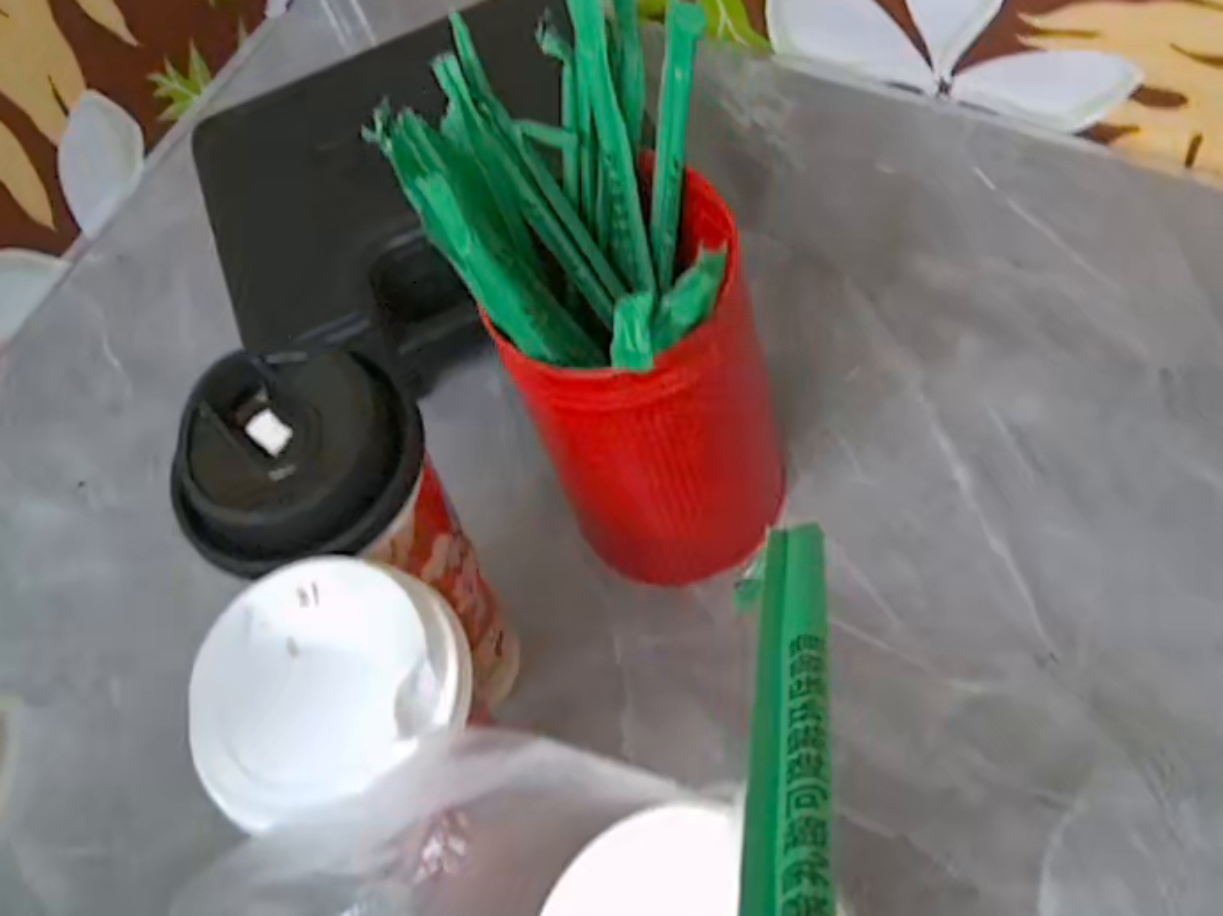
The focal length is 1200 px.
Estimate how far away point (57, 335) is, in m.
0.693
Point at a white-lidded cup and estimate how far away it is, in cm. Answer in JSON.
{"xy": [328, 661], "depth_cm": 37.1}
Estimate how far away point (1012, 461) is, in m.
0.579
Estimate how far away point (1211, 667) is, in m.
0.524
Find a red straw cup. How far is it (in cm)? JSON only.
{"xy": [660, 440], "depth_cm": 47.6}
